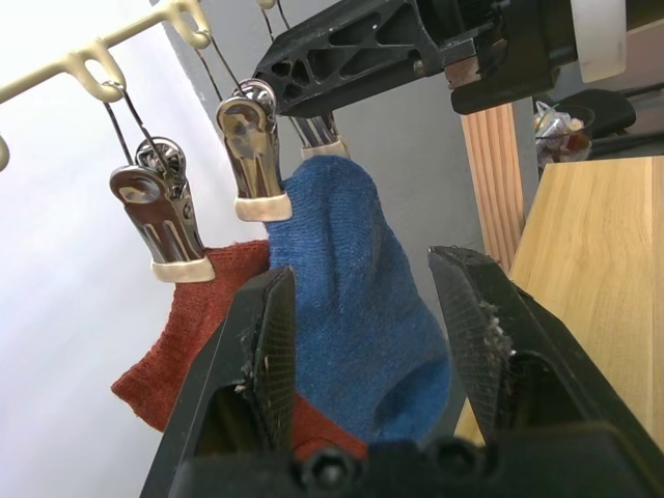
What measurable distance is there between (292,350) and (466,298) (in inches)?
1.59

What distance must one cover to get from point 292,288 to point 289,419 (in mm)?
30

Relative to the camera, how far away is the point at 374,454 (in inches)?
2.22

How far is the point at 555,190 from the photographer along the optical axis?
1.347 ft

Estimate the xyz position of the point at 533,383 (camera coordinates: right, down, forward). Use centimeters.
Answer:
(3.2, 2.2, 6.6)

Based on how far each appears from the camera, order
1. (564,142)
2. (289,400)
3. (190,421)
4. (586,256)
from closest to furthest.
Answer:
(190,421), (289,400), (586,256), (564,142)

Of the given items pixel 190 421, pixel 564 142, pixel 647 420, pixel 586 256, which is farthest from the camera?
pixel 564 142

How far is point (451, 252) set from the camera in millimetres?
97

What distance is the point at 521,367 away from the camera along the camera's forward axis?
0.065 metres

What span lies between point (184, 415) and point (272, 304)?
0.087 feet

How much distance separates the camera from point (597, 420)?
0.196ft

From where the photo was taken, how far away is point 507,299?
75 millimetres

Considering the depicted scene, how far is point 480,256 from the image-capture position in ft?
0.298

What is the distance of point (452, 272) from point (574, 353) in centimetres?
2.9

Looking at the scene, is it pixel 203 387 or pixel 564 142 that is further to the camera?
pixel 564 142

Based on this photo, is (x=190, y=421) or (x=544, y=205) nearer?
(x=190, y=421)

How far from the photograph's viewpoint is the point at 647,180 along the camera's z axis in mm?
379

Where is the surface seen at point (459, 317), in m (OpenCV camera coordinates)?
(0.025, 0.014, 0.086)

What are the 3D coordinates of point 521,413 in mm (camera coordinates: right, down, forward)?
(31, 28, 68)

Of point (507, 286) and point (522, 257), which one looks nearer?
point (507, 286)

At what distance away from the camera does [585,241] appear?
1.123 feet

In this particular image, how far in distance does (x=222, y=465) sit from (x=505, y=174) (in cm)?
38.3

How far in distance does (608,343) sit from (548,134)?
0.970 meters
